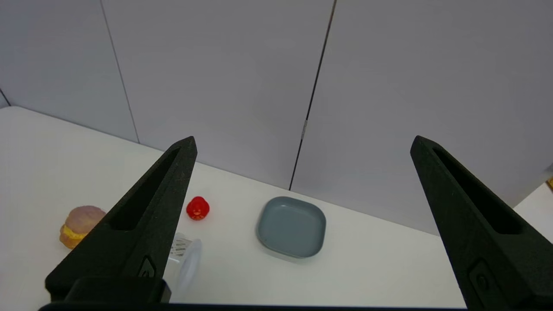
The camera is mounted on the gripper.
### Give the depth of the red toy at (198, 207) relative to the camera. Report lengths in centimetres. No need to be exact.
57 centimetres

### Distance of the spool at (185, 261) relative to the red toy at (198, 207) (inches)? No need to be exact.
6 inches

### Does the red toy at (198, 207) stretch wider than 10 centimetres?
no

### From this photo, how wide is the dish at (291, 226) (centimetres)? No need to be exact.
14 centimetres

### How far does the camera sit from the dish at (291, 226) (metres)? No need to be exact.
0.60 metres

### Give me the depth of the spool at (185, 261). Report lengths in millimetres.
432 millimetres

